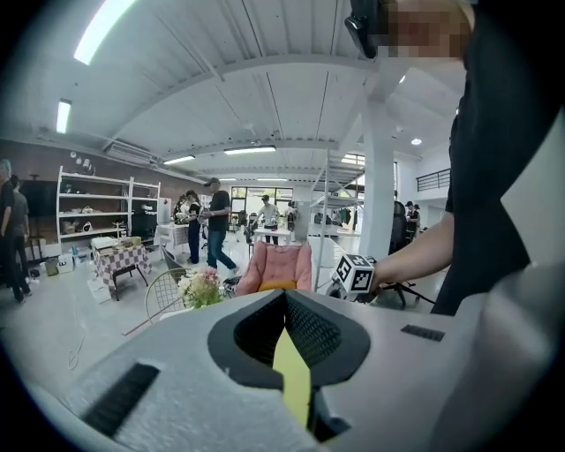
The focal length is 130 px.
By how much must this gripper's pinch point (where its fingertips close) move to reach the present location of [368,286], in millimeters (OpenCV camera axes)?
(197, 98, 159)

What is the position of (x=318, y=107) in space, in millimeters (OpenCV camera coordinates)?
(556, -1846, 1668)

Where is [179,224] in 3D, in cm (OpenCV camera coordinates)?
(-255.9, 2.6, 280.7)

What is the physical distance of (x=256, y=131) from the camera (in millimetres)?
2472

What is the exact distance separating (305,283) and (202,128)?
134.46 inches

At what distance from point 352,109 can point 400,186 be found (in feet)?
24.763

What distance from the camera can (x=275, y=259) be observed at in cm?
148.3

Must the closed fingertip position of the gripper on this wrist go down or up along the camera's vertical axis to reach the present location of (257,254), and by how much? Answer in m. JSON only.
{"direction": "down", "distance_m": 0.298}

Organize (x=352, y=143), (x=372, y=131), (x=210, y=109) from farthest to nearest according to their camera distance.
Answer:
(x=352, y=143), (x=210, y=109), (x=372, y=131)

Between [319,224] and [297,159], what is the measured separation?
6.999ft

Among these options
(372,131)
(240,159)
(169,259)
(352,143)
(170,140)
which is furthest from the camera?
(240,159)

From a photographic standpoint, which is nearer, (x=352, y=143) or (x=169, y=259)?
(x=169, y=259)

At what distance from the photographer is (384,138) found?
108.9 cm

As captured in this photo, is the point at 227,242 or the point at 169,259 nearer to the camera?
the point at 169,259

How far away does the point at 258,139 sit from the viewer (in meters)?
2.395

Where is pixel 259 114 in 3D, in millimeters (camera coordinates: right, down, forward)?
(-421, -1923, 1927)

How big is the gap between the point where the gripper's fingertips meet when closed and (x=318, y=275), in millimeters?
1642

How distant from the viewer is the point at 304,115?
6.235ft

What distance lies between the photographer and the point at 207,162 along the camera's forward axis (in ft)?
13.641

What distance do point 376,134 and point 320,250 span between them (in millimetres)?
1454

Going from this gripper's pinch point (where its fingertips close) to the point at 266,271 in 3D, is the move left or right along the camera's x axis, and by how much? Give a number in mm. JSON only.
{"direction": "left", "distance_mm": 197}

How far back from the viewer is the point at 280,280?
124.0cm

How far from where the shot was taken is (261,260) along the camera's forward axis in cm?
144.8

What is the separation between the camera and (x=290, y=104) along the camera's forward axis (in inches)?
65.66

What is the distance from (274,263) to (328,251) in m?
1.209

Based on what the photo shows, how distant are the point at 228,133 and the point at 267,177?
231.1 centimetres

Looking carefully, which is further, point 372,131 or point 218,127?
point 218,127
